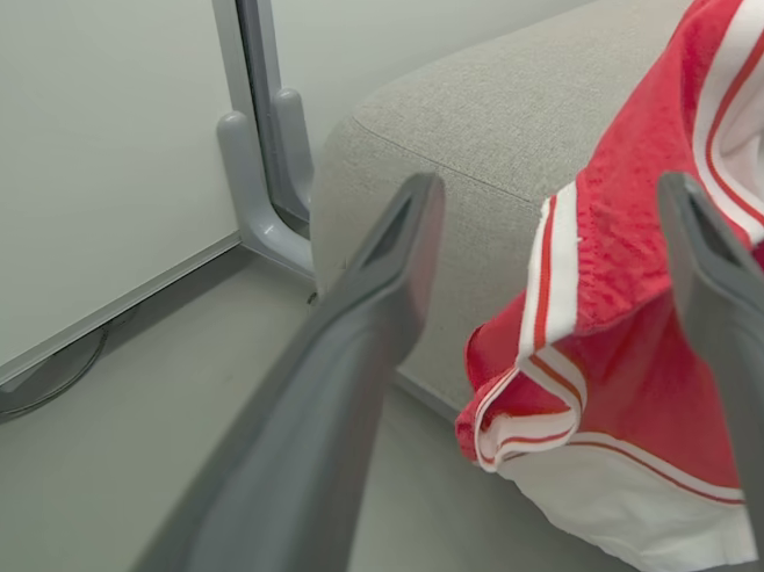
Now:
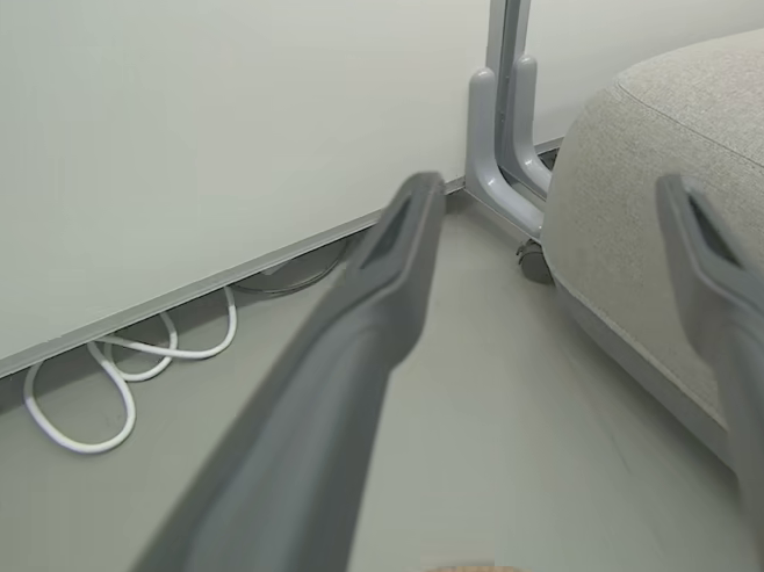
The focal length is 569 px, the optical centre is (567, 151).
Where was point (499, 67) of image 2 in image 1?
[253, 107]
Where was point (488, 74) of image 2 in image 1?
[238, 118]
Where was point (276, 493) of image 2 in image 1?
on the gripper
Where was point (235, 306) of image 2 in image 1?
out of view
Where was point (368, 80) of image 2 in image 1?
[74, 152]
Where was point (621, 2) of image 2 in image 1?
[387, 18]
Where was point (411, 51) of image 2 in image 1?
[125, 110]
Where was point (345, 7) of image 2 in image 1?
[17, 76]
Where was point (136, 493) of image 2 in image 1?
out of view
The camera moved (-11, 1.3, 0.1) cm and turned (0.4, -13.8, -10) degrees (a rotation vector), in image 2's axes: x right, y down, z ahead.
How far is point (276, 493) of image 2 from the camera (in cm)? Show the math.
In image 1: it moves with the camera, so can't triangulate
Estimated depth ≈ 5.4 cm
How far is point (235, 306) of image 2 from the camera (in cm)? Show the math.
In image 1: out of view, so can't triangulate
Estimated depth ≈ 66.2 cm
